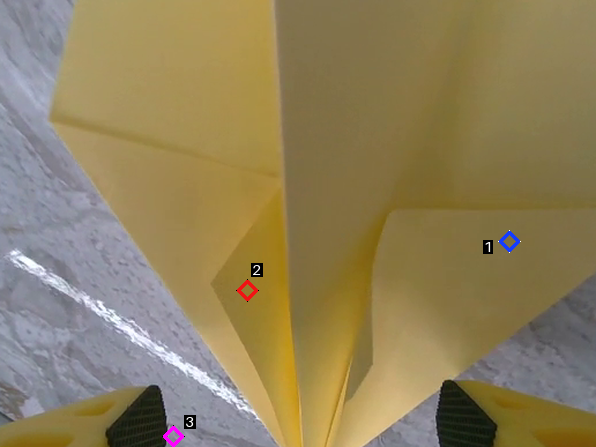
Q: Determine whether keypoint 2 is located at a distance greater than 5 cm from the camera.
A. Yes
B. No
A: A.
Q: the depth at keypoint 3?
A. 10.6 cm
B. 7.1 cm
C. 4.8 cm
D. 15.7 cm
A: D.
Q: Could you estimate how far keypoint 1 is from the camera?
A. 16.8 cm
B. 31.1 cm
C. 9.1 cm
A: C.
